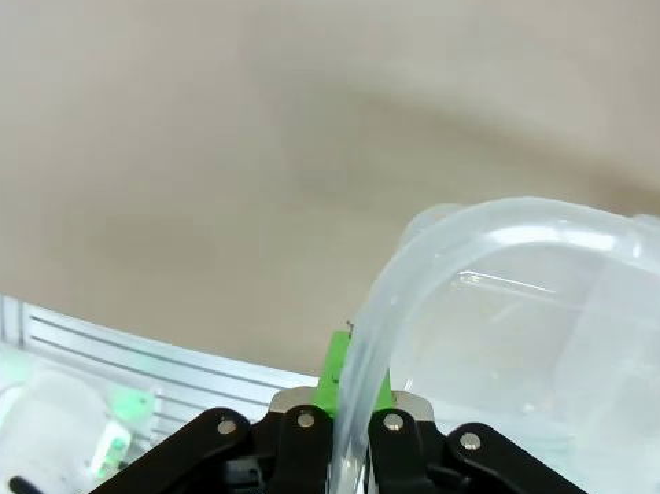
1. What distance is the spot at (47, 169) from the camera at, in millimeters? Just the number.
327
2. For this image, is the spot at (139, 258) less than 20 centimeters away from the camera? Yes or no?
no
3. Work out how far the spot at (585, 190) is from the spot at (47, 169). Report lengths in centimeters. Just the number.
40.3
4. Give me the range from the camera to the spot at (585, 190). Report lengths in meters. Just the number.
0.339
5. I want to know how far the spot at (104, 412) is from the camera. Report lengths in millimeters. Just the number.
556
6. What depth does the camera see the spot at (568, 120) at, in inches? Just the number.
12.6
